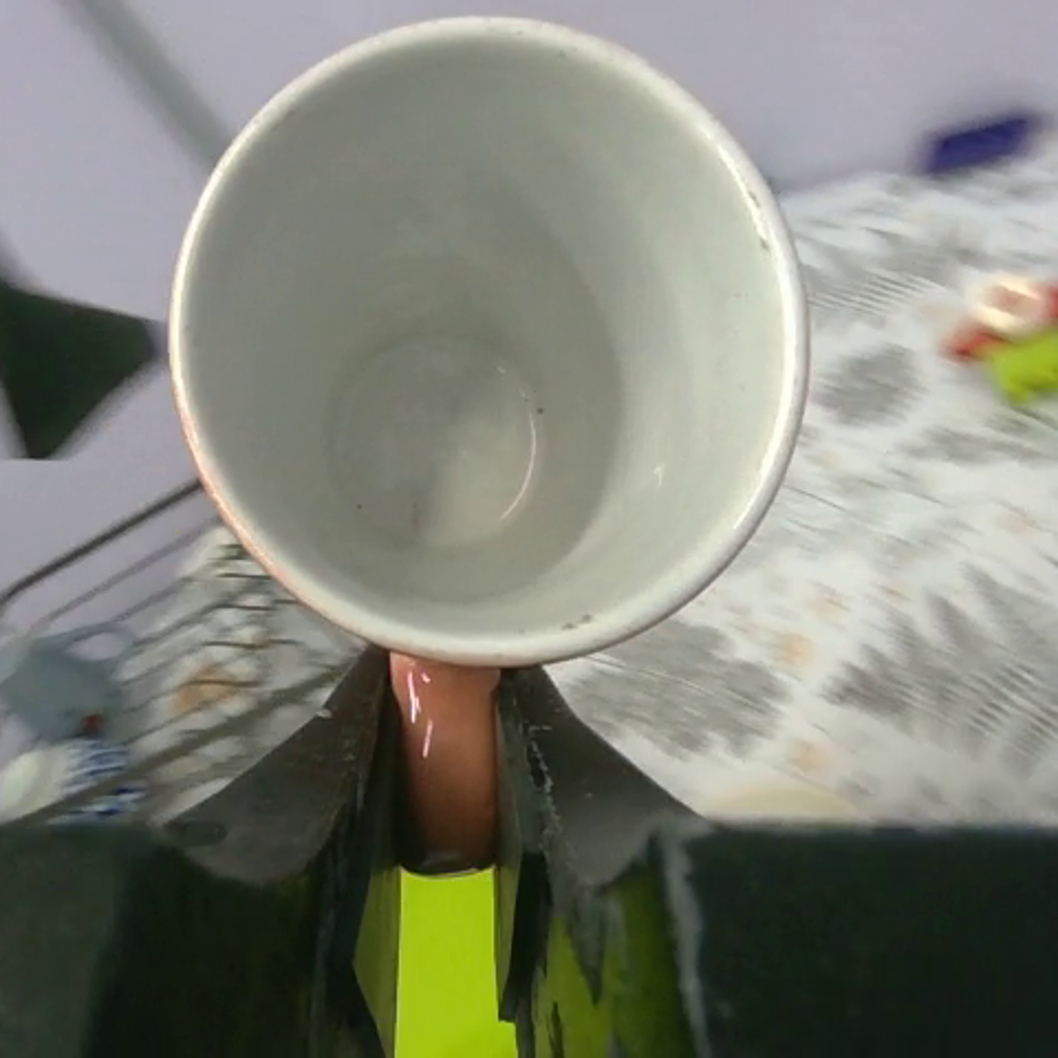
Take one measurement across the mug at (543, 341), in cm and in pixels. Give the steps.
Real size ≈ 6.5 cm
Edge pixels: (170, 341), (805, 341)
Size in pixels = 805 - 170 = 635 px
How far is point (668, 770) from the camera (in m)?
0.438
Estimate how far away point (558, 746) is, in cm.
9.6
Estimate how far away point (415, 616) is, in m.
0.103
